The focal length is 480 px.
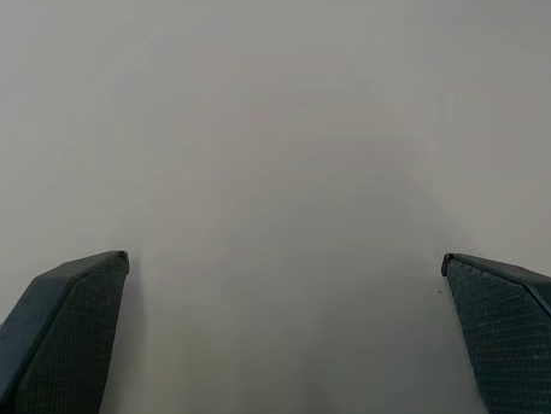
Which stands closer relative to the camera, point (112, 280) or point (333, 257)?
point (112, 280)

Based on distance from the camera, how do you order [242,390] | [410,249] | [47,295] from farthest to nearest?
[410,249] → [242,390] → [47,295]

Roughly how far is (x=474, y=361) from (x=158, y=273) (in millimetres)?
65

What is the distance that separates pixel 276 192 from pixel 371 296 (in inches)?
1.42

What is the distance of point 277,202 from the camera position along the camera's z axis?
0.12 m

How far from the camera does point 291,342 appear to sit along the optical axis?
93 mm

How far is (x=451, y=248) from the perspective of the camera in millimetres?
111

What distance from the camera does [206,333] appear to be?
9.5cm

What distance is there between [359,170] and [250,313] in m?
0.05

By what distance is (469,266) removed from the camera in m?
0.09

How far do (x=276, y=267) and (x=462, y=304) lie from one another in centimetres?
3.8

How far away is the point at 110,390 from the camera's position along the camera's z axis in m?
0.09

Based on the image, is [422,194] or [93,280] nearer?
[93,280]

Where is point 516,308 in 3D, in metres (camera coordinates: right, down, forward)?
(0.038, 0.016, 0.076)

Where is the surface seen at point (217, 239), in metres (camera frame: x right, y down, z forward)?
(-0.013, 0.008, 0.109)

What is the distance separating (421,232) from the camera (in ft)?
0.37

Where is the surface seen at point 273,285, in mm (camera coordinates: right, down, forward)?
(-1, 17, 101)

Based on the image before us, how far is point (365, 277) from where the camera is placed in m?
0.10

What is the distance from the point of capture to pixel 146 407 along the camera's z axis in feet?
0.28

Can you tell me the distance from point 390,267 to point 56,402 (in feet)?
0.23

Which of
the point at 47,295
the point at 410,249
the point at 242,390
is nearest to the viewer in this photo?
the point at 47,295
